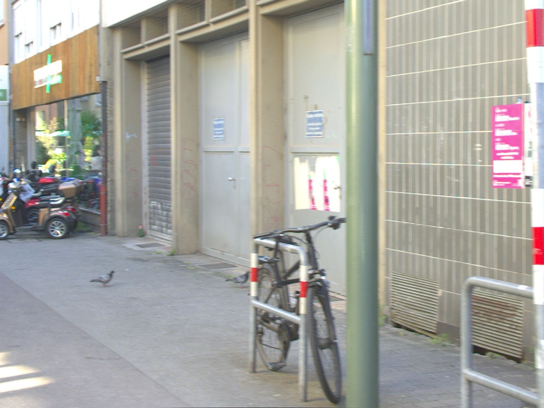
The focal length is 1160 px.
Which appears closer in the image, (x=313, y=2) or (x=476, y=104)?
(x=476, y=104)

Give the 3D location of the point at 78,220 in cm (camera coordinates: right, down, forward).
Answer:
(-347, 29, 2081)

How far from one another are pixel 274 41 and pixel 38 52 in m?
17.4

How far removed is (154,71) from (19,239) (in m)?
3.91

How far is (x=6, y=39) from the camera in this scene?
35640mm

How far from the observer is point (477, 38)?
8.88 m

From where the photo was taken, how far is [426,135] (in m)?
9.73

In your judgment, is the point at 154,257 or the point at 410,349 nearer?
the point at 410,349

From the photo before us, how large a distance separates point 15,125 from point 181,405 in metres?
31.3

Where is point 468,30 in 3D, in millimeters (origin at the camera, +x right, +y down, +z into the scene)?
(1502, -1322, 8954)

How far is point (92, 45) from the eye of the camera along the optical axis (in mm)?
22331

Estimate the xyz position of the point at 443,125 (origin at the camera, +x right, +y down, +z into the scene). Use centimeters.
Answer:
(138, -62, 937)

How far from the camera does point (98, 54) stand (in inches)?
855

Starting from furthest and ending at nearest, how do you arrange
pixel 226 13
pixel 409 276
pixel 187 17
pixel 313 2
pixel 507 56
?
pixel 187 17, pixel 226 13, pixel 313 2, pixel 409 276, pixel 507 56

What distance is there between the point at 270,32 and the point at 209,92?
3619 mm

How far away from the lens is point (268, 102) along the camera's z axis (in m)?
13.6

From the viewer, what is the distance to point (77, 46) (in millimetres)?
23857

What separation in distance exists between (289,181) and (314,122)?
0.87m

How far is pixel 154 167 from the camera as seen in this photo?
20.4m

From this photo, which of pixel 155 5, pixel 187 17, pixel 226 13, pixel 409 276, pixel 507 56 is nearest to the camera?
pixel 507 56

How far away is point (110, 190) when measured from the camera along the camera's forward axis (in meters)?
20.8

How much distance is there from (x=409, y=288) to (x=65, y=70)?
16.3m
